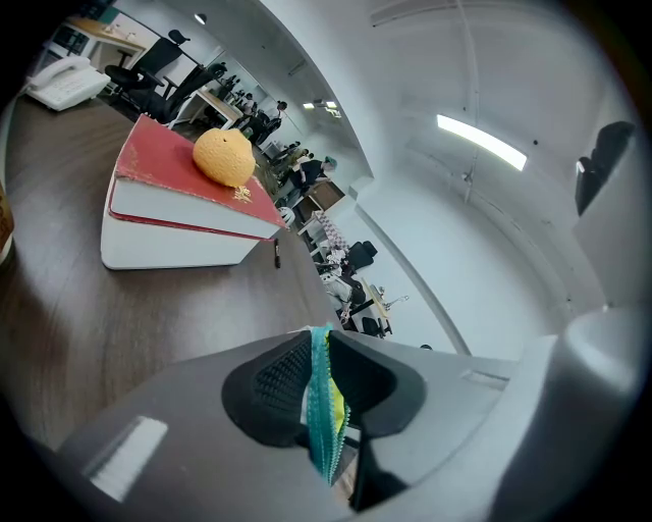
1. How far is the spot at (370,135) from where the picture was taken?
Roughly 2.30 m.
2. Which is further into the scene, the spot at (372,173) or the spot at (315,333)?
The spot at (372,173).
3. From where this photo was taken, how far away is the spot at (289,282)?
Roughly 0.46 m.
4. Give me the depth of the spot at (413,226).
Roughly 2.47 m.
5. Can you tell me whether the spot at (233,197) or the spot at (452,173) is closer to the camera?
The spot at (233,197).
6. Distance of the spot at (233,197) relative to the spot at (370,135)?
Roughly 3.20 m.
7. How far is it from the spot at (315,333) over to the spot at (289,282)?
Roughly 0.36 m.
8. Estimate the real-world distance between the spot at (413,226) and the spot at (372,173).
Roughly 1.47 m.
